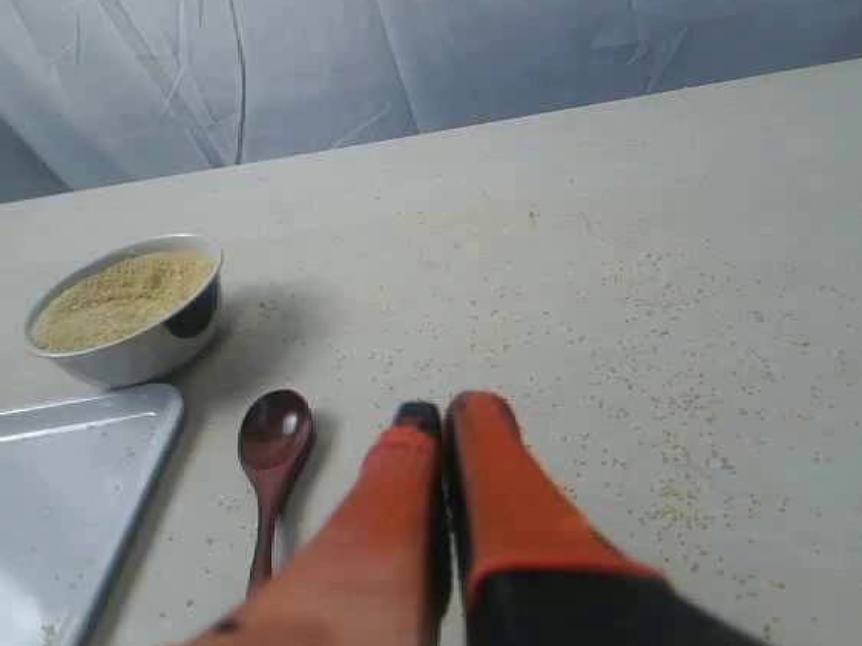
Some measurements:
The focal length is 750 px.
Prompt: How should I move, left or right, to get my gripper in line with the spoon at pixel (270, 454)?
Response: left

Prompt: Robot, how far forward along the tool axis is the bowl from your fingertips? In inches, please. Round it. Just the number.
Response: 13

